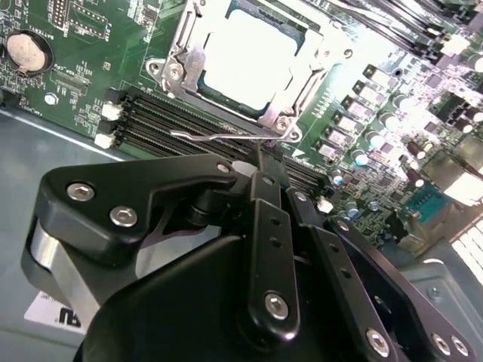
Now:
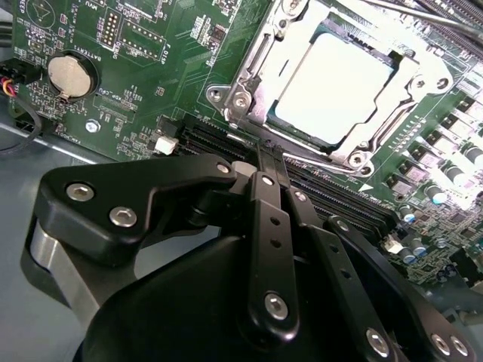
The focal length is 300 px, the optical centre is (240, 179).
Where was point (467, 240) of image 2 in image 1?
[398, 203]
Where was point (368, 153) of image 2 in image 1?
[292, 118]
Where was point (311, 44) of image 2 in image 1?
[226, 19]
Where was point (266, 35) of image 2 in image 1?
[188, 12]
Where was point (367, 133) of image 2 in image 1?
[289, 100]
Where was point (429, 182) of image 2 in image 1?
[353, 147]
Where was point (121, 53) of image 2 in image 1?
[70, 32]
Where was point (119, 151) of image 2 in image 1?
[77, 122]
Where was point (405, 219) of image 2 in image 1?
[335, 181]
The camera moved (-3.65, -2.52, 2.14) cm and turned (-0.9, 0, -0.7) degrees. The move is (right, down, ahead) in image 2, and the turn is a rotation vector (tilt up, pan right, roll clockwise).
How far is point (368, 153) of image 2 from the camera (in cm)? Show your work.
In image 1: (292, 118)
Lens distortion: small
Corrected for the turn = (292, 118) rotated by (0.9, 0, 0.7) degrees = (293, 114)
Disparity in x = 293 - 368 = -75 px
Pixels from centre = 293 - 240 = 53 px
Depth = (focal length × move right - pixels from centre × move ahead) / disparity = (300 × (-3.65) - 53 × 2.14) / (-75) = (-1095 - 113.42) / (-75) = -1208.42 / (-75) = 16.1 cm
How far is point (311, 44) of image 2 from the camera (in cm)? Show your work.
In image 1: (226, 19)
Lens distortion: small
Corrected for the turn = (226, 19) rotated by (0.9, 0, 0.7) degrees = (228, 13)
Disparity in x = 228 - 311 = -83 px
Pixels from centre = 228 - 240 = -12 px
Depth = (focal length × move right - pixels from centre × move ahead) / disparity = (300 × (-3.65) - (-12) × 2.14) / (-83) = (-1095 - (-25.68)) / (-83) = -1069.32 / (-83) = 12.9 cm
